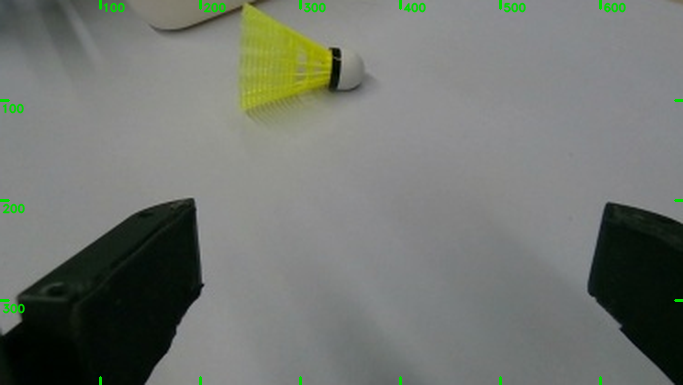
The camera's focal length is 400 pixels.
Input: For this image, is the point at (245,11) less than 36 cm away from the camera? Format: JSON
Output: {"value": true}
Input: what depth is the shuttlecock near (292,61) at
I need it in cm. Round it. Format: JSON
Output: {"value_cm": 25}
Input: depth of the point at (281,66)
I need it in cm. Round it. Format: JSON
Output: {"value_cm": 25}
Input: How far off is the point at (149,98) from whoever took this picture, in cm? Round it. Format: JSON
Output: {"value_cm": 29}
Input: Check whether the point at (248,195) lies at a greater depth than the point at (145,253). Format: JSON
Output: {"value": true}
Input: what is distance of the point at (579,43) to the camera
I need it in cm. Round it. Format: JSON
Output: {"value_cm": 28}
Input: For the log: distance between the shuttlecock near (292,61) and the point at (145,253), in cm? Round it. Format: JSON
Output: {"value_cm": 21}
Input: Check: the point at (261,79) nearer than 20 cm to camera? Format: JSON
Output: {"value": false}
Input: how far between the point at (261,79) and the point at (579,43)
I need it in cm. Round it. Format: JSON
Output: {"value_cm": 23}
